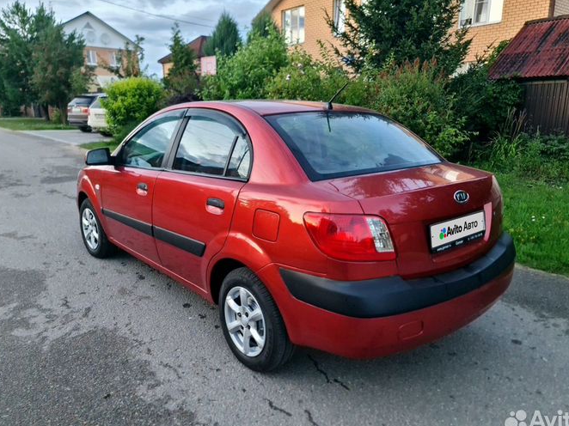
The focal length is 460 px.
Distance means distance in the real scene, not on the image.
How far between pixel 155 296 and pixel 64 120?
26137 mm

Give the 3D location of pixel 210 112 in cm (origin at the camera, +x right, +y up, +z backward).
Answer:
(-55, 74, -339)

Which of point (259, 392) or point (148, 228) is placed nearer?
point (259, 392)

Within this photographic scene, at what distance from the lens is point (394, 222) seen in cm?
235

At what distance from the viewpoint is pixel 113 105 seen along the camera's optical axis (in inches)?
545

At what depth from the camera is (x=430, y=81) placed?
8.05 m

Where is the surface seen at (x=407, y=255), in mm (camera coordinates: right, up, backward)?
(636, -219, -2380)

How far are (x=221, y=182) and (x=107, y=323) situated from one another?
1505mm

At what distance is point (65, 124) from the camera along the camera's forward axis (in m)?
26.5

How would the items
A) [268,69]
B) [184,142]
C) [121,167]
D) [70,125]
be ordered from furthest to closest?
1. [70,125]
2. [268,69]
3. [121,167]
4. [184,142]

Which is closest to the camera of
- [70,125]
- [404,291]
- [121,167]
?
[404,291]

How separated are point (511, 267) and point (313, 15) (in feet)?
64.9

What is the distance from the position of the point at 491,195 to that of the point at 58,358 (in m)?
2.98

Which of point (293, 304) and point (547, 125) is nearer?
point (293, 304)

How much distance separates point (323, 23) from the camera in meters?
20.0

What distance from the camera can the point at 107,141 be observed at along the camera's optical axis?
16.1 meters

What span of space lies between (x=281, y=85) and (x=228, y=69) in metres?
3.07

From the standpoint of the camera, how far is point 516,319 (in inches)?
138

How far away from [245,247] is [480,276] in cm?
136

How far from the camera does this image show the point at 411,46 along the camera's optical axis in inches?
385

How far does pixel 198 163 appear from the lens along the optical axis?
3.31 meters

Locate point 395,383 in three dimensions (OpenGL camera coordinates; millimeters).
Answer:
(666, -1021, -2767)

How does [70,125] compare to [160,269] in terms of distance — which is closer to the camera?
[160,269]
